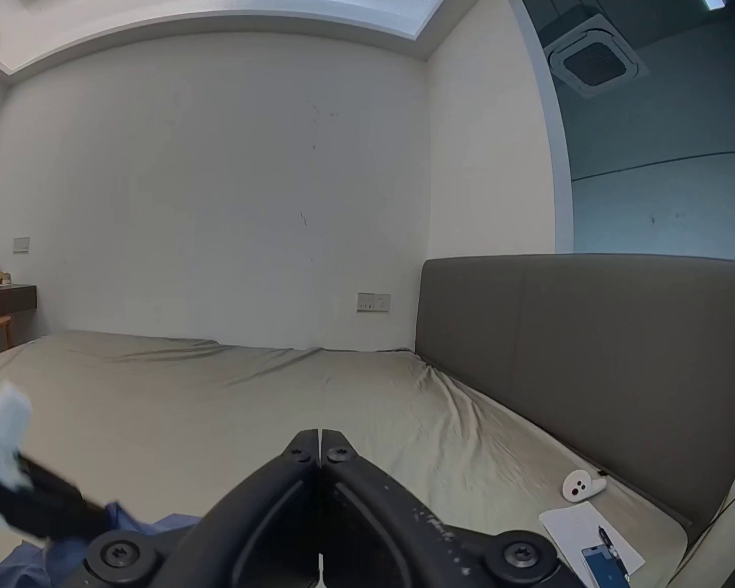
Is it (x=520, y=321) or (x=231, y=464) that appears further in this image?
(x=520, y=321)

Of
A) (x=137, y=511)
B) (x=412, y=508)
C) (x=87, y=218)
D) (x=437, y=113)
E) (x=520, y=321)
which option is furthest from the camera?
(x=437, y=113)

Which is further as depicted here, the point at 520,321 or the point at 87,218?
the point at 87,218

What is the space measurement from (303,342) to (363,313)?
34.4cm

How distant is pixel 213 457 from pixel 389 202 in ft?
4.560

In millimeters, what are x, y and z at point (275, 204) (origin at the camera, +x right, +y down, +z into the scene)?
(-441, -447, 1331)

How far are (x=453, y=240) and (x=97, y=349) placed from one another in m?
1.708

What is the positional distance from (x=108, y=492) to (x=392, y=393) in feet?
2.828

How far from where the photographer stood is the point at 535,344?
0.766 m

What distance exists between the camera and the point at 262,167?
1.297 m

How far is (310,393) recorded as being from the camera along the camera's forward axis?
88.6 centimetres

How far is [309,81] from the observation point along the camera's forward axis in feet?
4.353

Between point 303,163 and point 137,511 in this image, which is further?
point 303,163

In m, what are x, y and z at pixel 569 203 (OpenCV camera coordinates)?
(0.688, -0.305, 0.805)

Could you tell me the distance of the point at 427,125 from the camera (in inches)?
60.65

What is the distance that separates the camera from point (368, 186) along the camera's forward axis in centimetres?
146.2

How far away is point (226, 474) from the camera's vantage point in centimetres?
42.7

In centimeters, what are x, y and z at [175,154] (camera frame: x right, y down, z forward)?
(-95.0, -73.6, 115.0)

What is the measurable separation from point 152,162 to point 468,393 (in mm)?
1807

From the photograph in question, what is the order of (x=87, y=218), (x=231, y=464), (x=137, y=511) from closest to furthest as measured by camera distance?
(x=137, y=511) < (x=231, y=464) < (x=87, y=218)

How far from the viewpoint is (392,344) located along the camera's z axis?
155.9 cm

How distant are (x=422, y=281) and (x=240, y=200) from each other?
39.80 inches

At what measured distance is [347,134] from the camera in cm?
141.0
